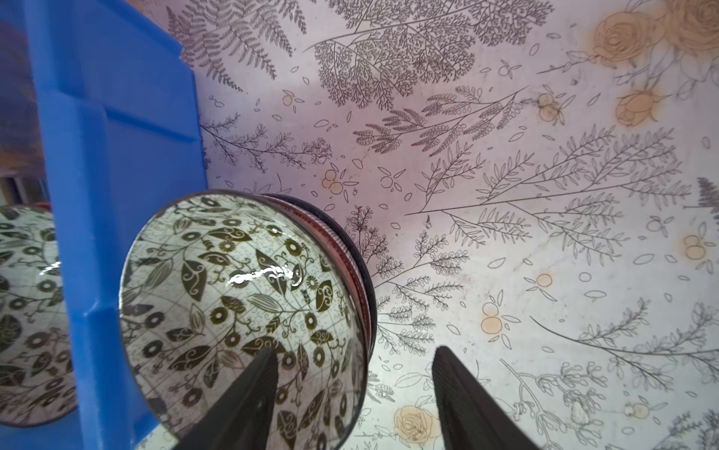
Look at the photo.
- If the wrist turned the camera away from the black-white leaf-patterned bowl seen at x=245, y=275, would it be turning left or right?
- Right.
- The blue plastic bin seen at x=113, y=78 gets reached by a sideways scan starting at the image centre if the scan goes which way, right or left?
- Left.
